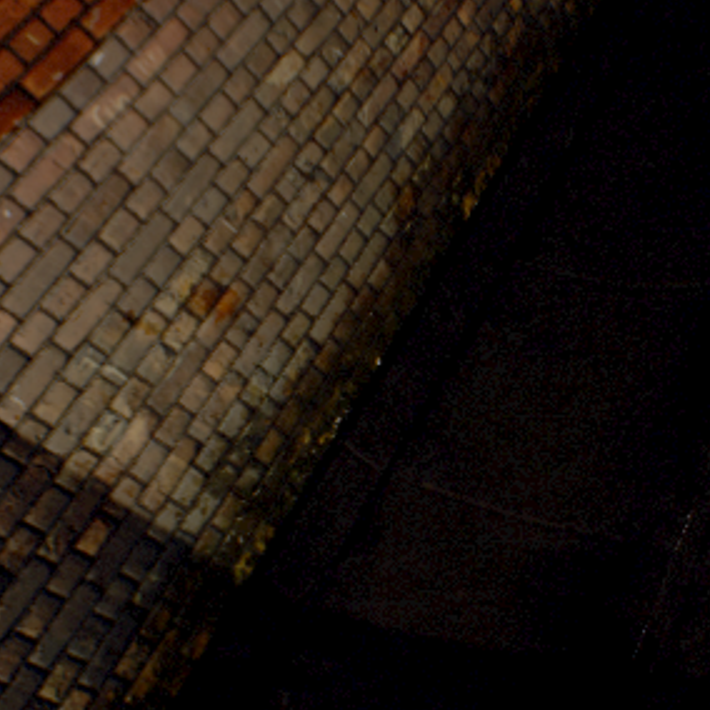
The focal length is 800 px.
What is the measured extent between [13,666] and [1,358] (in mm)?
1021

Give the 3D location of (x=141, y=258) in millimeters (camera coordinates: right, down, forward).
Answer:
(-730, -327, 3211)

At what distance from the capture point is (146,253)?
3.22 meters

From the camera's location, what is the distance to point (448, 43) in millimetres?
4070

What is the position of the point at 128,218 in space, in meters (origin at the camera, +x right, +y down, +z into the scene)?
(-0.76, -0.47, 3.20)

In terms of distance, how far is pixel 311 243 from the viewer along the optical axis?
3593 mm

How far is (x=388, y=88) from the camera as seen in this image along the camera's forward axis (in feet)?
12.7

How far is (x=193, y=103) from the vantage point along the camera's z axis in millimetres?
3356

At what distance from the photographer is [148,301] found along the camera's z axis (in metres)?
3.22

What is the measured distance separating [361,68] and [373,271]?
0.89 meters

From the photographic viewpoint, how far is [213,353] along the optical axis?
3330mm

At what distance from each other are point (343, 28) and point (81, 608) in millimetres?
2594

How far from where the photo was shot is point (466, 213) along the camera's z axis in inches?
160

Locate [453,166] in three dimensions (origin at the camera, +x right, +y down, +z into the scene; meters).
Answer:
(0.52, -0.91, 4.05)

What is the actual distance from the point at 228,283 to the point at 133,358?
1.56 feet

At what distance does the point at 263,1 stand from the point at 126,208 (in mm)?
1067

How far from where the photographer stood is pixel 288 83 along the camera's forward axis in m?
3.58
